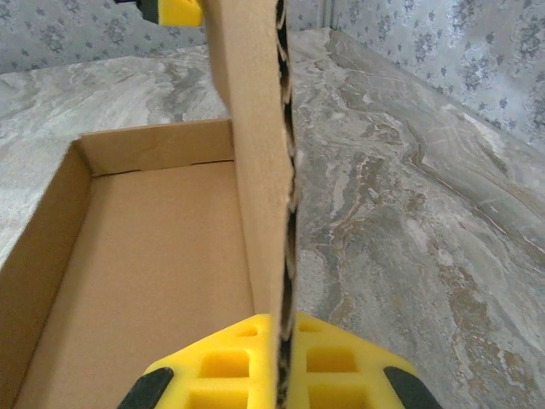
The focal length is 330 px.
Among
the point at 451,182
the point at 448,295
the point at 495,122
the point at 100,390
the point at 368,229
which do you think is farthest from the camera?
the point at 495,122

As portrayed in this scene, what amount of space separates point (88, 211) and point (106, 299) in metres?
0.109

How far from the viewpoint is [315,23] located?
783 millimetres

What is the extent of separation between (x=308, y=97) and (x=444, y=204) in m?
0.261

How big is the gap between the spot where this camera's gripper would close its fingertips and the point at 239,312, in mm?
155

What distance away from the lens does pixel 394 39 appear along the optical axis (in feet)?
1.991

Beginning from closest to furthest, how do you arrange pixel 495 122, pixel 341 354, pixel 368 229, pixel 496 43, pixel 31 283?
1. pixel 341 354
2. pixel 31 283
3. pixel 368 229
4. pixel 496 43
5. pixel 495 122

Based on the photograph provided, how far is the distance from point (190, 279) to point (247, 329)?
19.2 centimetres

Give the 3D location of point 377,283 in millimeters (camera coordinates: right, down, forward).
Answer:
(83, 63, 265)

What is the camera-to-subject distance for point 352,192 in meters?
0.343

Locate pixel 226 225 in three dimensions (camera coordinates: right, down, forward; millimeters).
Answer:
(-42, 18, 301)

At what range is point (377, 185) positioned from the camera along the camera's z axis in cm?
34.9

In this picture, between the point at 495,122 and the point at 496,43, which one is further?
the point at 495,122

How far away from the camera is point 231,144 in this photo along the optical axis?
35.4cm

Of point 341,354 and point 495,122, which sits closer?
point 341,354

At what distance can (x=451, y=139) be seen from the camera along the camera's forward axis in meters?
0.408

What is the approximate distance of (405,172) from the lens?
36.4cm

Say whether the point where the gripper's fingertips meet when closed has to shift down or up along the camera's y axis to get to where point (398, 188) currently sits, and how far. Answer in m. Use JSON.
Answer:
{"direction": "up", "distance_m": 0.052}

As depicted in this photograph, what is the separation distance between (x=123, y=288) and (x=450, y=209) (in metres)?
0.302

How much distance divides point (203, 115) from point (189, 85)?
108 mm

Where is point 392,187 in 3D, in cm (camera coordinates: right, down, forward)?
(12.4, -1.9, 34.8)

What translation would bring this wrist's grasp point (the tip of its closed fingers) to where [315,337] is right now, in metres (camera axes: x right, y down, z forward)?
(0.008, -0.005, -0.018)

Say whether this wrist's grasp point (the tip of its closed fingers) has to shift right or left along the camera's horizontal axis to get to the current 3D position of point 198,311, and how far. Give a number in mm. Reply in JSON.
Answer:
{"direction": "left", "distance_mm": 56}

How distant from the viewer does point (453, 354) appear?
0.222 m

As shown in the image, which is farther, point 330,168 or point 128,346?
point 330,168

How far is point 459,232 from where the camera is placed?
11.83 inches
